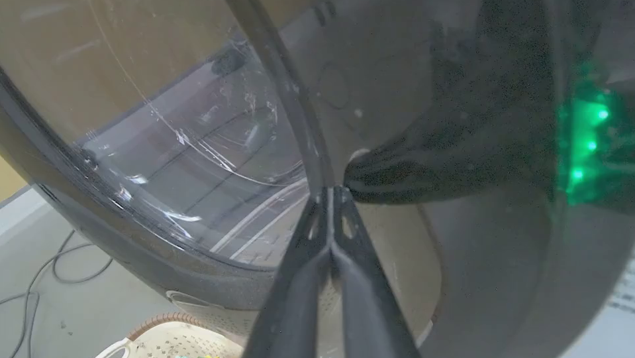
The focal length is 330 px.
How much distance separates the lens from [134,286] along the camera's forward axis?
2.285 ft

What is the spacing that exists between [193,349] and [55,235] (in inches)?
24.44

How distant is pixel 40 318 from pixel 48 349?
0.087 m

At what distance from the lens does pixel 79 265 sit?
2.495 ft

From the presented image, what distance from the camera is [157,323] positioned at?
0.459 m

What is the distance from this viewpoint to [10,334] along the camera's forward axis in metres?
0.655

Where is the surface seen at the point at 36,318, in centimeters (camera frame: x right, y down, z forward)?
(-59.2, 29.4, 67.3)

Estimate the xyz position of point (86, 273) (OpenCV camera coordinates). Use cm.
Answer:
(-52.7, 21.6, 73.9)

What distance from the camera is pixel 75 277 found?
73.7cm

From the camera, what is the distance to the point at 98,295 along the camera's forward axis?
0.693 metres

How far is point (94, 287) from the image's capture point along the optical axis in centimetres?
70.9

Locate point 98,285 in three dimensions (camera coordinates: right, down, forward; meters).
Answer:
(-0.478, 0.233, 0.710)

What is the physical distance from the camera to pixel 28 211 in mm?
912

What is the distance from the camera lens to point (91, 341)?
0.617 meters
